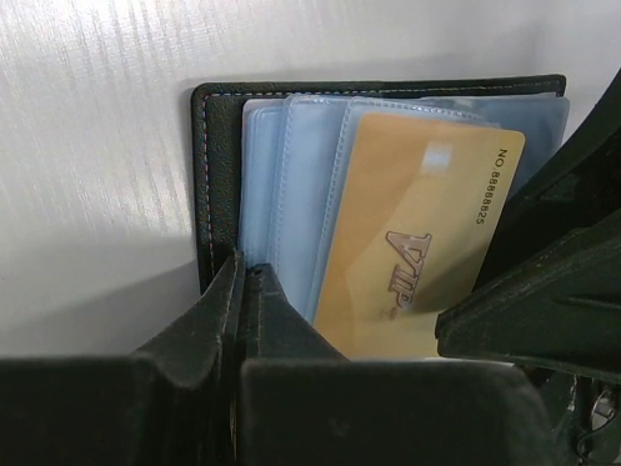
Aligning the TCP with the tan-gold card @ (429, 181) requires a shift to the right.
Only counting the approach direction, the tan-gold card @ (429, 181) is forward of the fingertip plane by 0.02 m.
